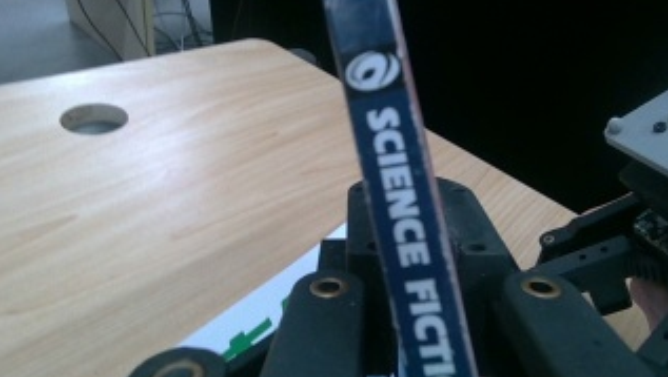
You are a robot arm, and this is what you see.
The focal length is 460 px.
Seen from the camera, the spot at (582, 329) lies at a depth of 6 cm.
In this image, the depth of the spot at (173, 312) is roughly 26 cm.
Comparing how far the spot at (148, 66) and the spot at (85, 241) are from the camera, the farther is the spot at (148, 66).
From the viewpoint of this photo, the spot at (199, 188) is 34 cm away.
